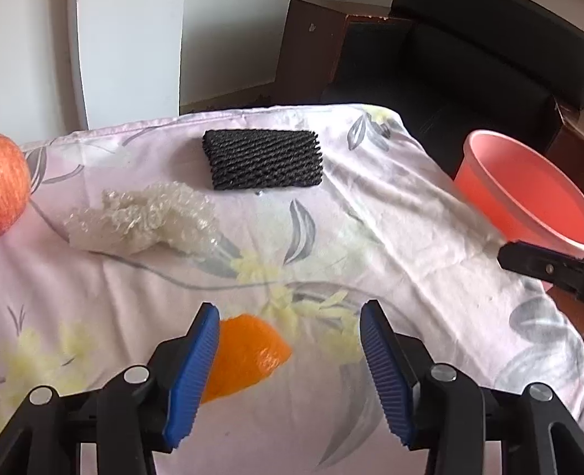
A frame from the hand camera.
Along the camera's viewing axis, the spot at pixel <447, 401> is 0.067 meters out.
The segment joining the spot at pixel <510, 231> and the spot at pixel <477, 23> has a length of 1.031 meters.
Measured from the camera, the spot at pixel <477, 23> is 0.881 meters away.
Between the spot at pixel <510, 231> and the spot at pixel <141, 32>, the one lying at greater depth is the spot at pixel <141, 32>.
Measured from the camera, the farther of the spot at pixel <306, 73> and the spot at pixel <427, 41> is the spot at pixel <427, 41>.
From where the picture was taken, the spot at pixel <415, 217> is about 0.301 meters away.
